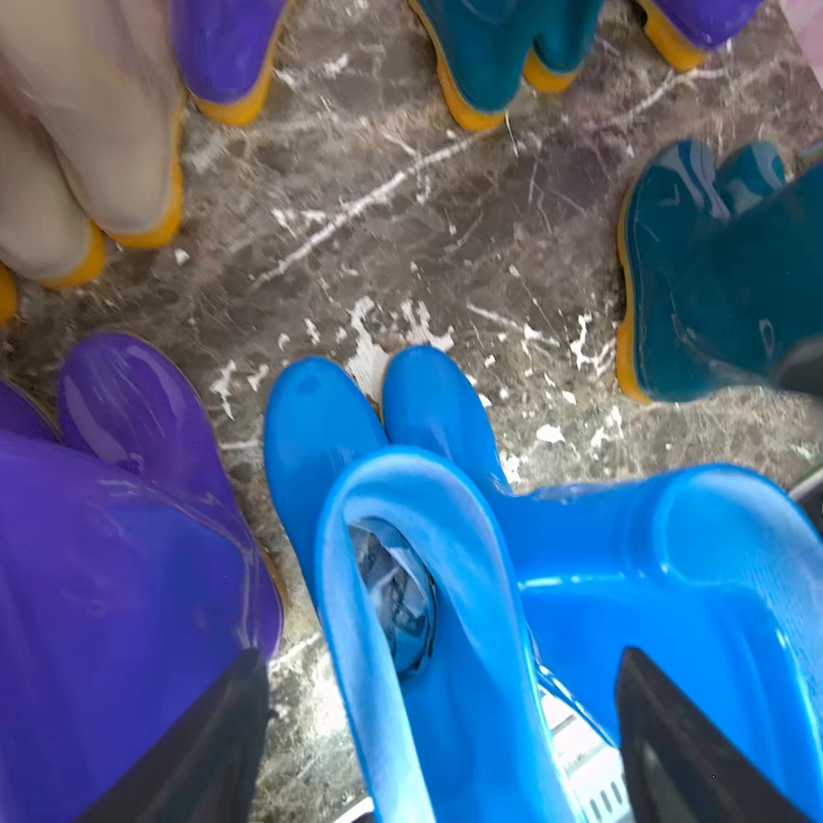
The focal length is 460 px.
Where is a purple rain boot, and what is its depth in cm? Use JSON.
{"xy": [223, 32], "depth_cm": 32.4}
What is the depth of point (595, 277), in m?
0.452
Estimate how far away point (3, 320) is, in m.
0.334
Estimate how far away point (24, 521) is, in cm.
11.7
